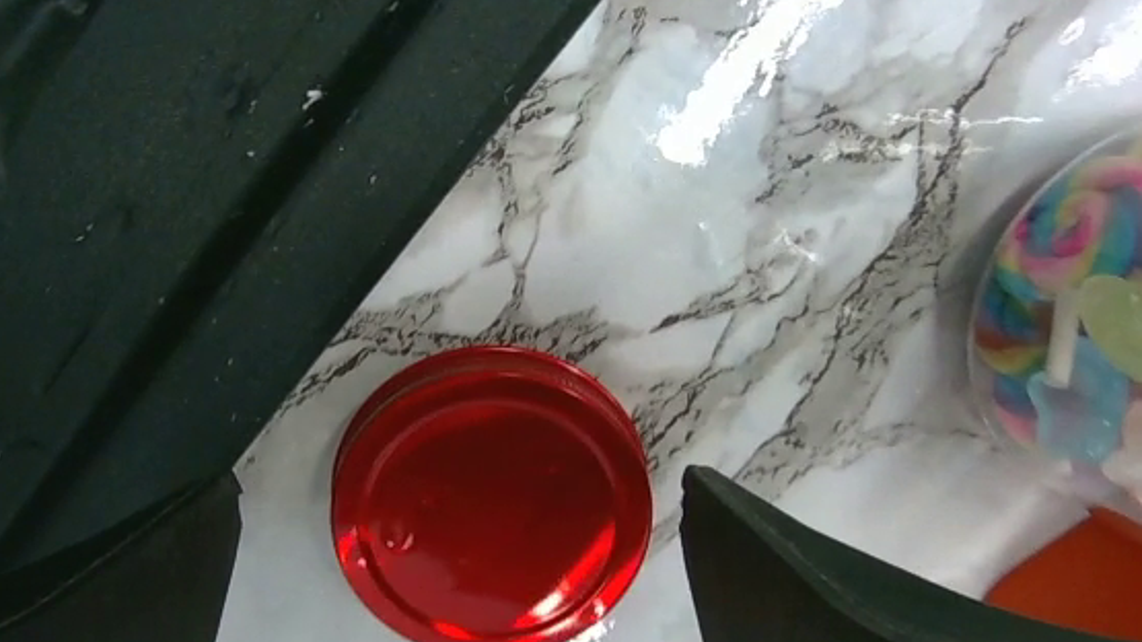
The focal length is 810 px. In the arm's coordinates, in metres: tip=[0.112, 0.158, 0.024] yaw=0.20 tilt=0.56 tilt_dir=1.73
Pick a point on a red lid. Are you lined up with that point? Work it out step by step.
Red lid: pixel (494, 494)
Spot straight below the gripper: (456, 485)
Error right in the image ≈ 0.007 m
Error up in the image ≈ -0.002 m
Image right, in the arm's axes = (cos(yaw), sin(yaw)) = (cos(0.20), sin(0.20)) = (0.980, 0.199)
Image up, in the arm's axes = (-sin(yaw), cos(yaw)) = (-0.199, 0.980)
Move = error right · image right + error up · image up = 0.007 · (0.980, 0.199) + (-0.002) · (-0.199, 0.980) = (0.007, -0.001) m
Goal = tip + move = (0.112, 0.158) + (0.007, -0.001) = (0.119, 0.157) m
Distance to move = √(0.007² + (-0.001)²) = 0.007 m
Lined up (within 0.02 m)? 0.007 < 0.02, so yes
